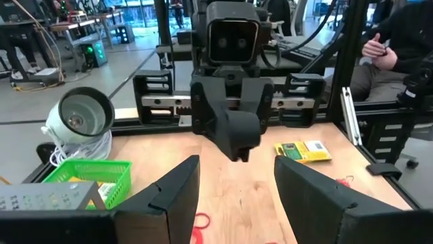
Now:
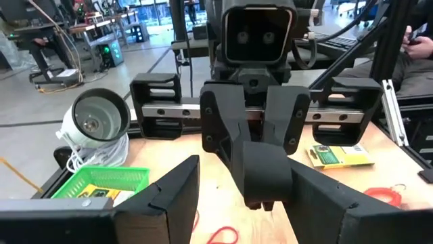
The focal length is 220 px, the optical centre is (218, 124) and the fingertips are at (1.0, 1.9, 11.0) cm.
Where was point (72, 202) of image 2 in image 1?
[59, 186]
